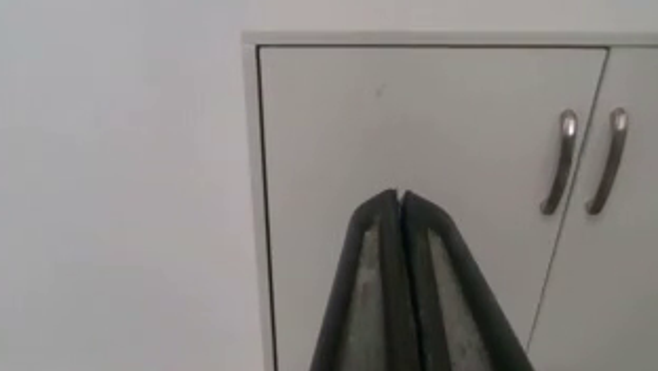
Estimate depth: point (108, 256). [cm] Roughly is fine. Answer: I'd estimate 88 cm.
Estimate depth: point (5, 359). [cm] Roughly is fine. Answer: I'd estimate 98 cm.
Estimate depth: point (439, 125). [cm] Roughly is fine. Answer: I'd estimate 49 cm.
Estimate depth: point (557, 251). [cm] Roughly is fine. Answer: I'd estimate 57 cm.
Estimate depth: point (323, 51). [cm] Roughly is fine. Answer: I'd estimate 45 cm.
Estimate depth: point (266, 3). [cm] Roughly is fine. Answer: I'd estimate 47 cm.
